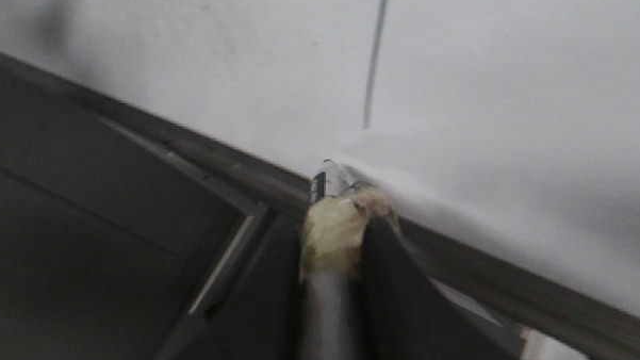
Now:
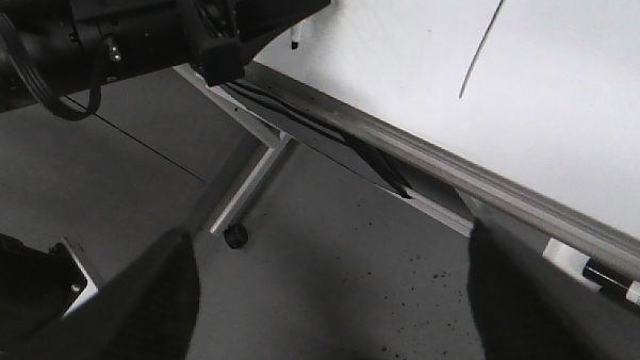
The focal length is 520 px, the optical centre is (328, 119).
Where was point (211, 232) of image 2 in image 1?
[189, 314]
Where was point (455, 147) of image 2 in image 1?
hidden
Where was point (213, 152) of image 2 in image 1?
[187, 225]
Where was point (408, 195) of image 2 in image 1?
hidden
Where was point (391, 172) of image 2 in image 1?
hidden
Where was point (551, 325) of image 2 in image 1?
on the gripper
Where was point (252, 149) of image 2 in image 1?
[231, 218]
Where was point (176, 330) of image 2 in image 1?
on the gripper
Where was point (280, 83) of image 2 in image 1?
[173, 136]
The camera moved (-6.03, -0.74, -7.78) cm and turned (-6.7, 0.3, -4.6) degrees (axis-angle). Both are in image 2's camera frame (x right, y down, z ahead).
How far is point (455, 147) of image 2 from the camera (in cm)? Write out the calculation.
Same point in image 1: hidden, so can't triangulate
Depth by eye: about 29.8 cm
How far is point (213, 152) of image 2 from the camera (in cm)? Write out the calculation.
Same point in image 1: (187, 225)
Lens distortion: small
Corrected for the turn = (187, 225) rotated by (6.7, -0.3, 4.6) degrees = (181, 152)
Disparity in x = 181 - 213 = -32 px
Pixels from centre = 181 - 328 = -147 px
Depth = (focal length * move right - pixels from centre * move ahead) / disparity = (520 * (-6.03) - (-147) * (-7.78)) / (-32) = (-3135.6 - 1143.66) / (-32) = -4279.26 / (-32) = 133.7 cm
